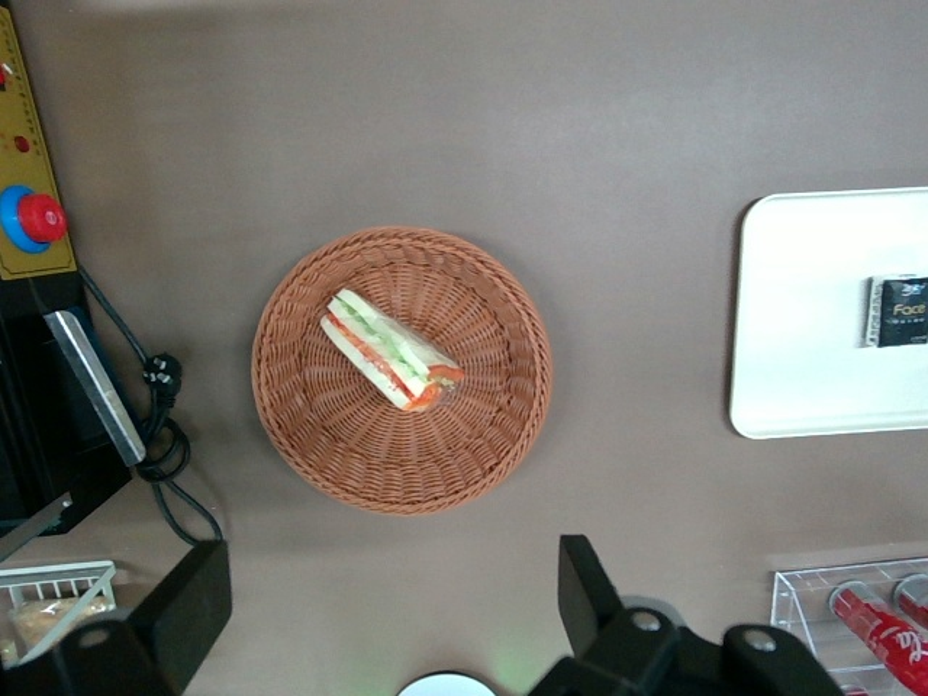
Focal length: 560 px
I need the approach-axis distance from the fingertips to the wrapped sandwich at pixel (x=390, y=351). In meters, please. 0.352m.
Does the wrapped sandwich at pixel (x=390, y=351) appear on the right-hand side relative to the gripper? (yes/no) No.
